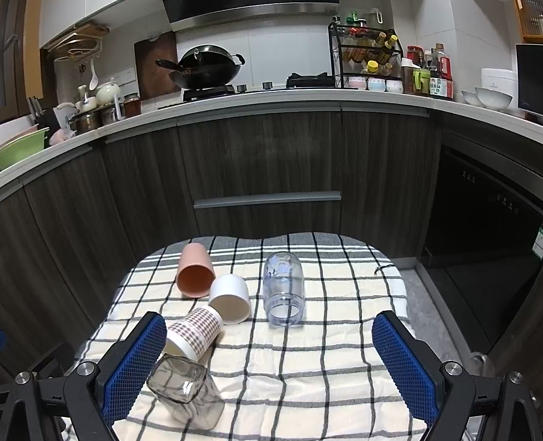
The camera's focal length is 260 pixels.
dishwasher pixel	488,238
pixel 353,40 observed depth	99.4 centimeters
more distant: pixel 251,257 or the checked paper cup	pixel 251,257
pixel 372,244 camera distance	107.2 centimeters
the counter located at 265,98 camera depth	80.3 centimeters
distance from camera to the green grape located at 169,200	green grape not found
